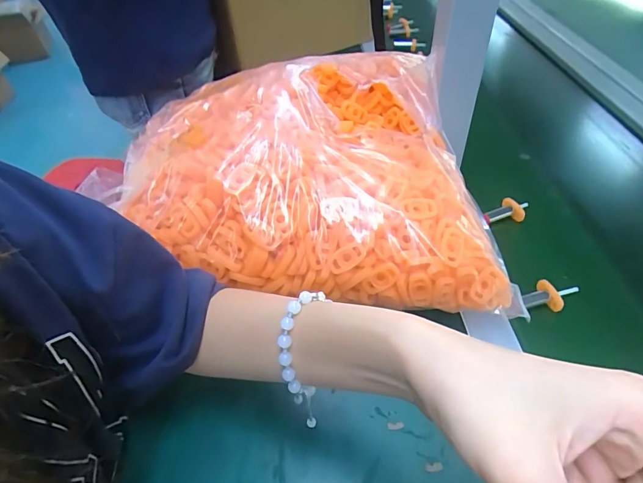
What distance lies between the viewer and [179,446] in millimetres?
324

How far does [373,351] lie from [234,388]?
179mm

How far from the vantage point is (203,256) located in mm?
340

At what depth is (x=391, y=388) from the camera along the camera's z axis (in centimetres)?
20.8

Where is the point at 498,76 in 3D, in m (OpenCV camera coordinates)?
(0.386, -0.360, 0.887)

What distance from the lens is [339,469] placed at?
0.995 feet

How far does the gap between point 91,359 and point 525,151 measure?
1.083 metres

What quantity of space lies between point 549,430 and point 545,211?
373 millimetres

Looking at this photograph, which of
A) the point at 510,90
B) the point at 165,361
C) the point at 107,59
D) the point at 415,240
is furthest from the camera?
the point at 510,90

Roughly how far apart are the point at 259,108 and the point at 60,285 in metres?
0.232

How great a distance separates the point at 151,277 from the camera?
0.271m

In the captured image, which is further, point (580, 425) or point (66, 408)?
point (66, 408)

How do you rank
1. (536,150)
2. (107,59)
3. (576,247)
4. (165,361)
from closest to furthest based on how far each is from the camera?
(165,361) < (576,247) < (107,59) < (536,150)

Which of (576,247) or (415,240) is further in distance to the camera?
(576,247)

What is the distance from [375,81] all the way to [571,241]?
0.912 feet

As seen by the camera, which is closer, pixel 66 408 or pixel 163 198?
pixel 66 408

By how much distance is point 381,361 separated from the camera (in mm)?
202

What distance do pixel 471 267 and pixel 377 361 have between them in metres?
0.158

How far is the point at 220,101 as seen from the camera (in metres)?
0.408

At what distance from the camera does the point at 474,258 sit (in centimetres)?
32.9

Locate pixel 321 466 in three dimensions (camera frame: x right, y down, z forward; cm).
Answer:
(0.0, 16.8, 30.4)

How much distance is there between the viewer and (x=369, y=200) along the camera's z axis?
1.105 ft

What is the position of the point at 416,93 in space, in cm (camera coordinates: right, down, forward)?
(10.0, -15.6, 42.8)
